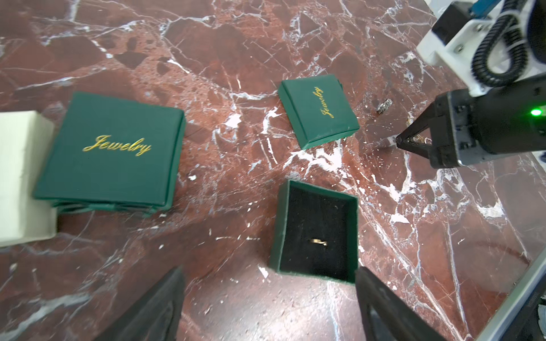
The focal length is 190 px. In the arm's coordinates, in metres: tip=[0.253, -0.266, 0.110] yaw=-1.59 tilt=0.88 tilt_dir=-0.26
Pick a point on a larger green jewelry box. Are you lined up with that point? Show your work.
Larger green jewelry box: pixel (108, 151)
Spot straight below the gripper: (242, 264)
Gap right in the image ≈ -0.116 m
Gap up in the image ≈ 0.080 m
Image right, in the arm's axes = (cos(yaw), sin(yaw)) = (cos(-1.59), sin(-1.59)) = (-0.019, -1.000)
Image up, in the arm's axes = (-sin(yaw), cos(yaw)) = (1.000, -0.019)
Move = gap right × image right + gap up × image up = -0.116 × (-0.019, -1.000) + 0.080 × (1.000, -0.019) = (0.082, 0.114) m
Goal = tip + move = (0.253, -0.266) + (0.082, 0.114) = (0.335, -0.152) m
Distance to move = √(0.082² + 0.114²) = 0.140 m
Lined up (within 0.02 m)? 0.140 ≥ 0.02, so no
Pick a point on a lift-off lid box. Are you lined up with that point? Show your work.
Lift-off lid box: pixel (317, 233)
Spot straight below the gripper: (242, 264)
Gap right in the image ≈ 0.076 m
Gap up in the image ≈ 0.026 m
Image right, in the arm's axes = (cos(yaw), sin(yaw)) = (cos(-1.59), sin(-1.59)) = (-0.019, -1.000)
Image up, in the arm's axes = (-sin(yaw), cos(yaw)) = (1.000, -0.019)
Move = gap right × image right + gap up × image up = 0.076 × (-0.019, -1.000) + 0.026 × (1.000, -0.019) = (0.025, -0.076) m
Goal = tip + move = (0.253, -0.266) + (0.025, -0.076) = (0.278, -0.342) m
Distance to move = √(0.025² + (-0.076)²) = 0.080 m
Lined up (within 0.02 m)? 0.080 ≥ 0.02, so no
